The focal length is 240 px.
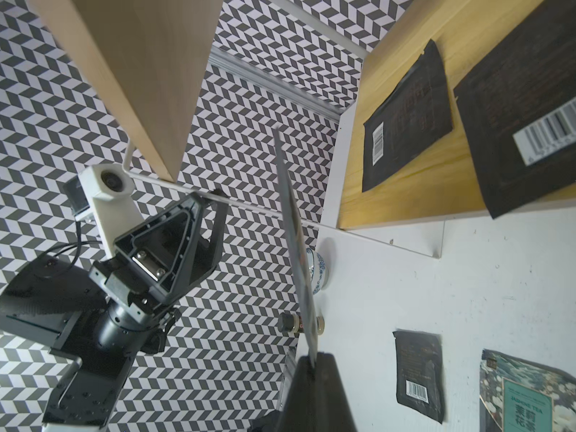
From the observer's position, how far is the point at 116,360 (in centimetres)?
25.7

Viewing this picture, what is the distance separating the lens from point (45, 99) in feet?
1.83

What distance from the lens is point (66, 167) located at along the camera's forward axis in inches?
22.20

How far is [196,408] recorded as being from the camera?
0.62 meters

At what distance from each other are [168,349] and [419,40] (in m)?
0.73

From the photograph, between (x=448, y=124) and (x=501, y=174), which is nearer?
(x=501, y=174)

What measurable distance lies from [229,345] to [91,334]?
0.45 meters

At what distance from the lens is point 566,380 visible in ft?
0.58

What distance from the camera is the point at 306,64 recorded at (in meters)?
0.63

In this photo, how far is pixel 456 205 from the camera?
0.13 metres

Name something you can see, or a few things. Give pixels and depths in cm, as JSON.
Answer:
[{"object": "black tea bags", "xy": [418, 374], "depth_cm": 29.1}, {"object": "patterned tea bag", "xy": [530, 392], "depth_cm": 19.5}]

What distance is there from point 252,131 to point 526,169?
0.66m

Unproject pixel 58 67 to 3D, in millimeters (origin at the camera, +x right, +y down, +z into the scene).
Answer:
(-512, -307, 567)

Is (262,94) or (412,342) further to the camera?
(262,94)

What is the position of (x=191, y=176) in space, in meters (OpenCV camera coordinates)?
(-0.252, -0.096, 0.649)

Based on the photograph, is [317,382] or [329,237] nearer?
[317,382]

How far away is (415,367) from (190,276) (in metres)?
0.29

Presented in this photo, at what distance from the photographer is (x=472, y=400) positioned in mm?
234
